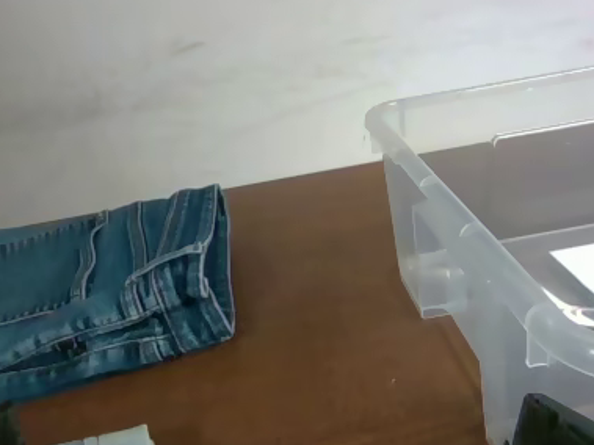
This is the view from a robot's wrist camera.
[request] Estimate the camera's range to point (560, 215). I need it in cm. Round it. Just the number.
[reply] 43
[request] how far away is point (237, 177) from point (560, 215)
I need it in cm. Round it. Just the number.
[reply] 37
[request] What's farther from the viewpoint: point (311, 149) or point (588, 113)?
[reply] point (311, 149)
[request] Could you estimate how far point (254, 93) is from the camera in cm? Round it. Just the number.
[reply] 60
[request] Please determine how far apart point (311, 149) and point (588, 113) are. I need it in cm. Round it. Just the number.
[reply] 32
